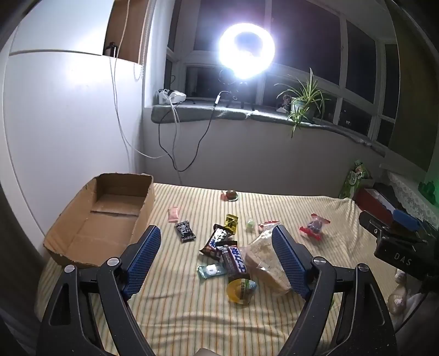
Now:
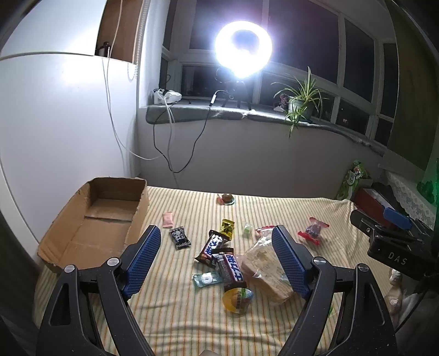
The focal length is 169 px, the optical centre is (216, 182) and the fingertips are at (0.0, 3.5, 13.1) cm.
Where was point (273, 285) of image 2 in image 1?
[276, 276]
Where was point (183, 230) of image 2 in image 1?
[188, 224]
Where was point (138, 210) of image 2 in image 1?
[145, 205]
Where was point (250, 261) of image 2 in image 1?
[253, 253]
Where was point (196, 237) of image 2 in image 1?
[201, 230]
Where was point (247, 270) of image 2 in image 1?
[250, 262]
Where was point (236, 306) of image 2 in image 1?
[239, 297]
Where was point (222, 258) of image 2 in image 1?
[226, 250]
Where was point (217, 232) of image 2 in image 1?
[221, 226]
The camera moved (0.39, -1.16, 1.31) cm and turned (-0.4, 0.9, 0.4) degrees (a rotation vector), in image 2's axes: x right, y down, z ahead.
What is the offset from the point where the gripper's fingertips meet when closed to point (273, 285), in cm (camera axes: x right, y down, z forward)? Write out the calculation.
In image 1: (276, 276)
Lens distortion: too large to triangulate
Depth ≈ 20.4 cm
Right of the camera ≈ 8.5 cm
Down from the camera ≈ 15.2 cm
From the fingertips = (right, down, depth) - fingertips = (8.5, 15.2, 20.4) - (0.0, 3.5, 13.1) = (8.5, 11.7, 7.3) cm
Between the fingers? no
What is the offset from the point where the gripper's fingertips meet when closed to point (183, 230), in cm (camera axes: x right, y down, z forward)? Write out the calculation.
In image 1: (188, 224)
Lens distortion: small
Corrected for the turn = (188, 224) rotated by (0.4, -0.9, -0.4) degrees = (186, 223)
Shift in y = 223 - 230 = -7 px, too small to triangulate
Depth ≈ 31.7 cm
Right of the camera ≈ -6.5 cm
Down from the camera ≈ 9.5 cm
From the fingertips = (right, down, depth) - fingertips = (-6.5, 9.5, 31.7) - (0.0, 3.5, 13.1) = (-6.5, 6.0, 18.6) cm
Between the fingers? no
